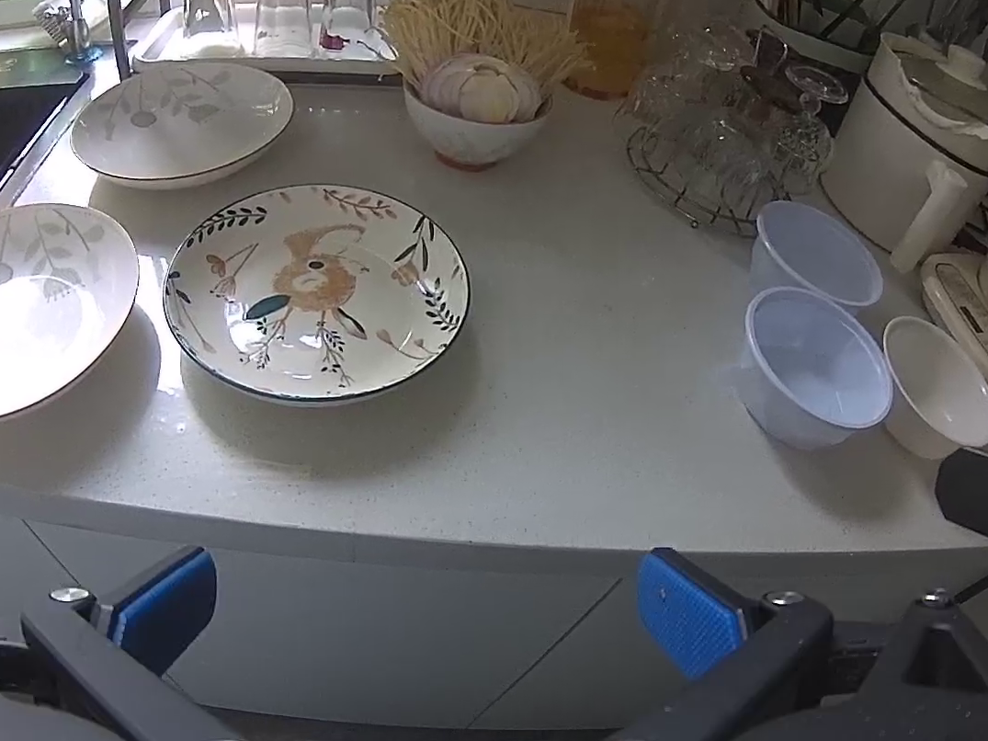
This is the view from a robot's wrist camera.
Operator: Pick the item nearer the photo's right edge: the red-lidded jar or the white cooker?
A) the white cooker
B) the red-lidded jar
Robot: A) the white cooker
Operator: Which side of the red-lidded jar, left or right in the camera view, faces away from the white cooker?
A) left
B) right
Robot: A) left
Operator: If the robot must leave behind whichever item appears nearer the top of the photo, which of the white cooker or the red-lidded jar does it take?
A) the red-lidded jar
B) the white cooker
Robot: B) the white cooker
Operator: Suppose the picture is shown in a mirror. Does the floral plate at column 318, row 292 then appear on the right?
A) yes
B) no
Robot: A) yes
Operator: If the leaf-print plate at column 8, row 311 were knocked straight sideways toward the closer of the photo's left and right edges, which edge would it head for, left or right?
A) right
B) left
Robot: B) left
